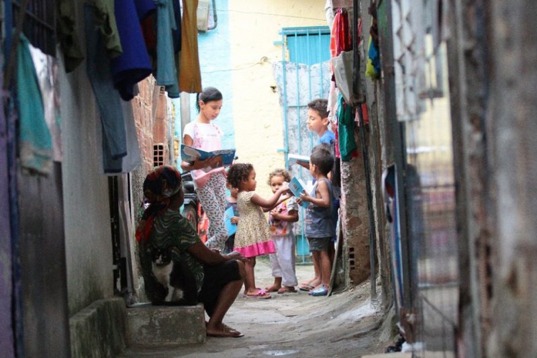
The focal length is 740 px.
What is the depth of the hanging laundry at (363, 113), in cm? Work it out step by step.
Edges: (364, 102), (364, 125)
Real size: about 17.8 cm
Size in pixels = 125 - 102 = 23 px
Distance from the camera = focal length * real size / size in pixels = 740 * 17.8 / 23 = 572.7 cm
